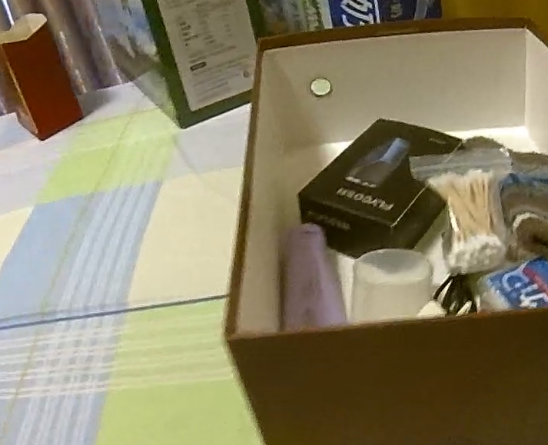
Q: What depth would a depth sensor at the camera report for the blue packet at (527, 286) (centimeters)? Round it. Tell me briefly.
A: Estimated at 32 centimetres.
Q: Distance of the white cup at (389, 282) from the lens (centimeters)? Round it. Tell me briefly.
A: The depth is 36 centimetres.
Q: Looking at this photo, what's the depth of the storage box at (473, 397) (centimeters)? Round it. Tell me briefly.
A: Looks like 23 centimetres.
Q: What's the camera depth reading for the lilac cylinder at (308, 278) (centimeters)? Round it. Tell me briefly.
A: The lilac cylinder at (308, 278) sits about 37 centimetres away.
